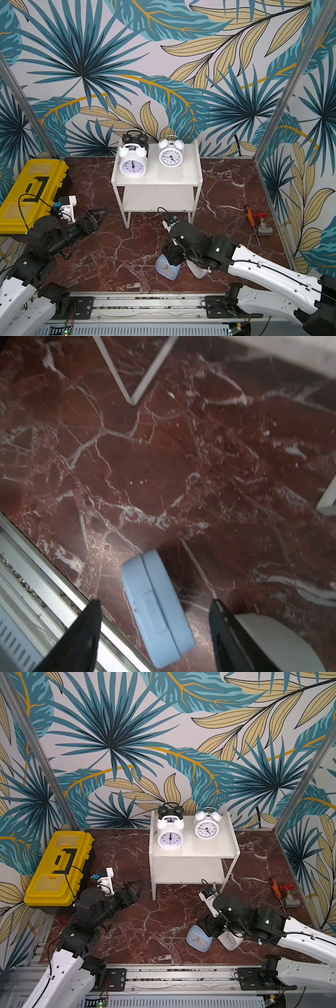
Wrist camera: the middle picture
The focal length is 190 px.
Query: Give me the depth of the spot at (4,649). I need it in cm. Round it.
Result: 26
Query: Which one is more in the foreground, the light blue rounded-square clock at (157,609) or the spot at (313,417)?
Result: light blue rounded-square clock at (157,609)
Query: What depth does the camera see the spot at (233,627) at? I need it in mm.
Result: 76
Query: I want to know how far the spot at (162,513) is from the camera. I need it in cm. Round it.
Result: 26
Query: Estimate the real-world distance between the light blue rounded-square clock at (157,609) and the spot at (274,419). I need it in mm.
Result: 256
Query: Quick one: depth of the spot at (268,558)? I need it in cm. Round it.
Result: 23
